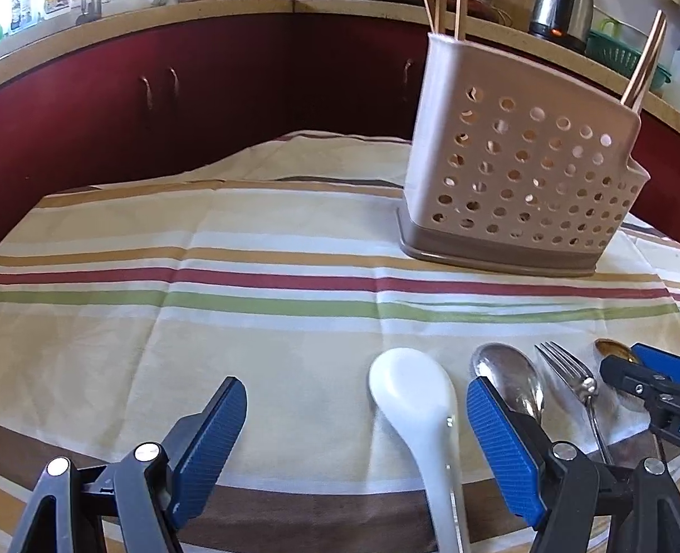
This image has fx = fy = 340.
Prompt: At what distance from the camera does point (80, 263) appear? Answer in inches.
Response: 8 in

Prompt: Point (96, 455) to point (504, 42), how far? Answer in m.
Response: 0.77 m

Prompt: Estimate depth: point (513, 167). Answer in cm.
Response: 18 cm

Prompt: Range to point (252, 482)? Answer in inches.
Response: 5 in

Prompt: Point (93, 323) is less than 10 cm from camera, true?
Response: No

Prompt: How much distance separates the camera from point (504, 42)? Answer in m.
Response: 0.48 m

